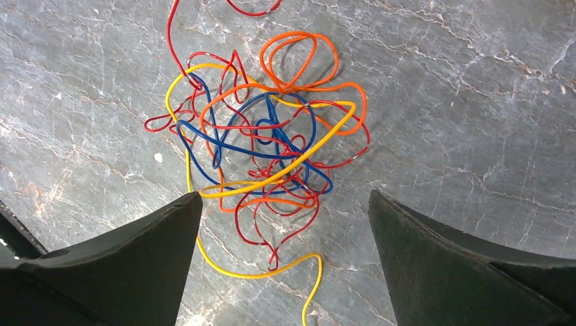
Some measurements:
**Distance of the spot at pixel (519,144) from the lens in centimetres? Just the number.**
15.8

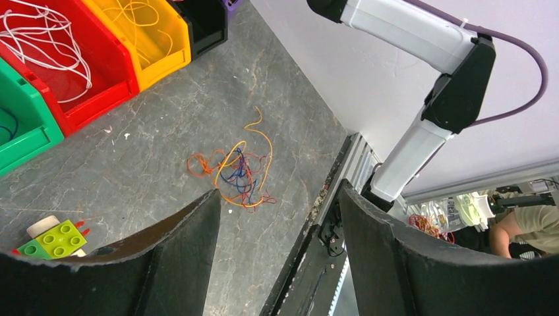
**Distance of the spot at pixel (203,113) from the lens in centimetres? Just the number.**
52.4

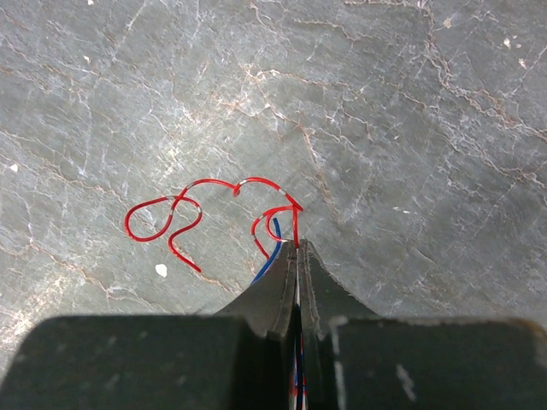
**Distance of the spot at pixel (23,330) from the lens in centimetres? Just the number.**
22.8

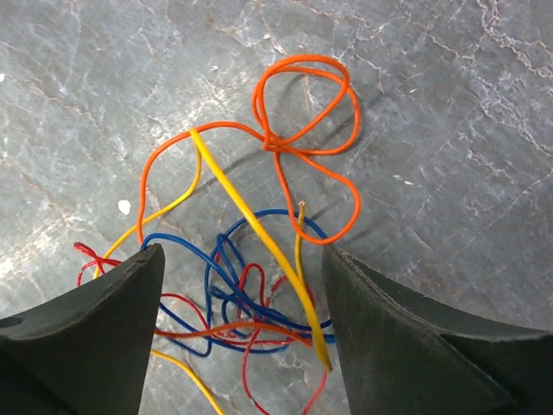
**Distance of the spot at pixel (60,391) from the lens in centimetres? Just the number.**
6.5

